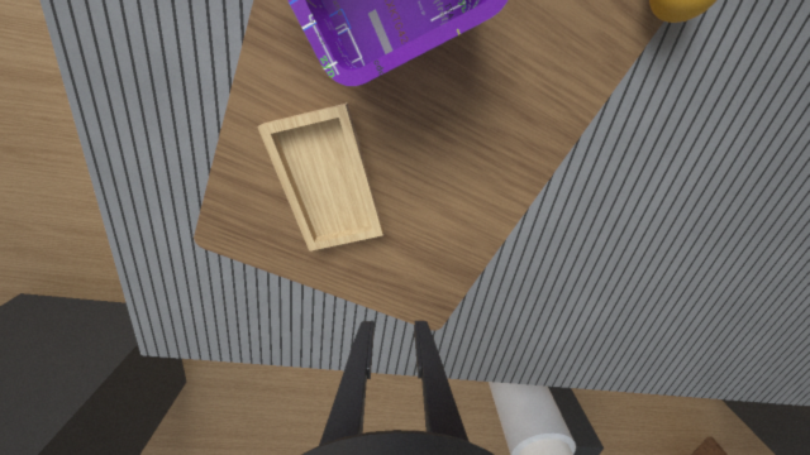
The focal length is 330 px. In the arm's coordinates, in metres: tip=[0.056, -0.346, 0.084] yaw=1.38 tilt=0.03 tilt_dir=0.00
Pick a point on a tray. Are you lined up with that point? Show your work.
Tray: pixel (324, 176)
Where the gripper would land: (392, 198)
Gap right in the picture ~ -0.058 m
Gap up in the picture ~ 0.021 m
Picture right, in the arm's axes = (cos(yaw), sin(yaw)) = (cos(1.38), sin(1.38)) = (0.190, 0.982)
Picture up, in the arm's axes = (-sin(yaw), cos(yaw)) = (-0.982, 0.190)
Move = gap right * picture right + gap up * picture up = -0.058 * (0.190, 0.982) + 0.021 * (-0.982, 0.190) = (-0.032, -0.053) m
Target = tip + move = (0.056, -0.346) + (-0.032, -0.053) = (0.024, -0.399) m
Length of the move = sqrt((-0.032)**2 + (-0.053)**2) = 0.062 m
Lined up (within 0.02 m)? 0.062 >= 0.02, so no
